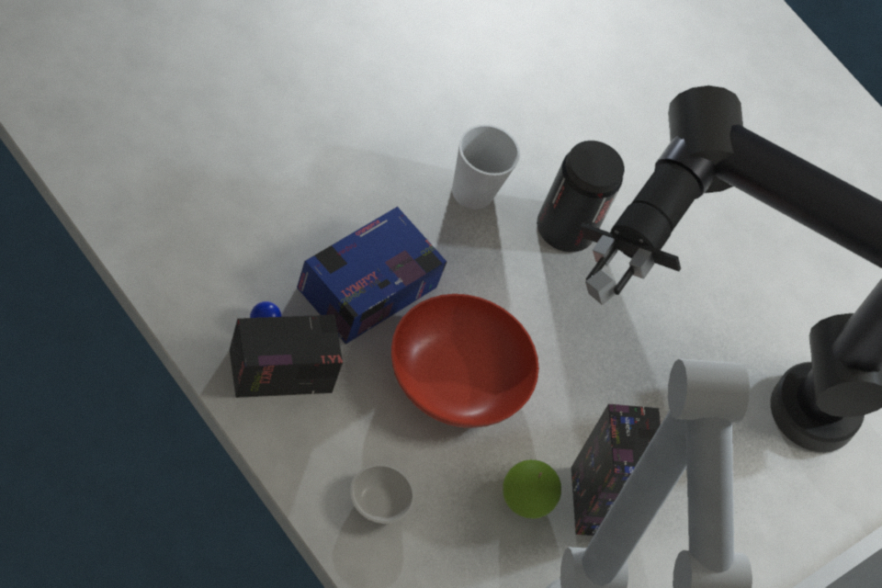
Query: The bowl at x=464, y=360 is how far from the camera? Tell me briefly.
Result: The depth at the bowl at x=464, y=360 is 8.5 ft.
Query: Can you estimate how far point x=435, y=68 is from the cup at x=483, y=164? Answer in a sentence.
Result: The 3D distance between the cup at x=483, y=164 and point x=435, y=68 comes to 0.6 ft.
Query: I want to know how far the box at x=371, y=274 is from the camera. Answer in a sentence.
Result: The estimated depth of the box at x=371, y=274 from the camera is 8.4 ft.
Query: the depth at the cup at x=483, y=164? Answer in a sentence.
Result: The image puts the cup at x=483, y=164 at a depth of 9.0 ft.
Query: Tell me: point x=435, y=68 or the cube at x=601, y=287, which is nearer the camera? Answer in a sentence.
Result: Of point x=435, y=68 and the cube at x=601, y=287, the camera is closer to the cube at x=601, y=287.
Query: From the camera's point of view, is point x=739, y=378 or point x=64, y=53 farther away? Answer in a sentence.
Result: Comparing how far point x=64, y=53 and point x=739, y=378 are from the camera, the farther is point x=64, y=53.
